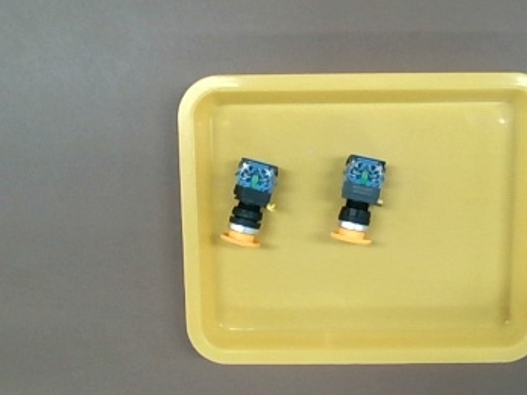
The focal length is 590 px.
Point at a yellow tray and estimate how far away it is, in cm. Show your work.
Pixel: (447, 286)
Edges: (366, 75), (366, 362)
Span in pixels = 362 − 75 = 287 px
True span ≈ 26.3 cm
Depth = focal length × true span ÷ span in pixels = 590 × 26.3 ÷ 287 = 54.1 cm
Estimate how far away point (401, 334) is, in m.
0.569
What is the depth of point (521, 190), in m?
0.545
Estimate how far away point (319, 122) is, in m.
0.549
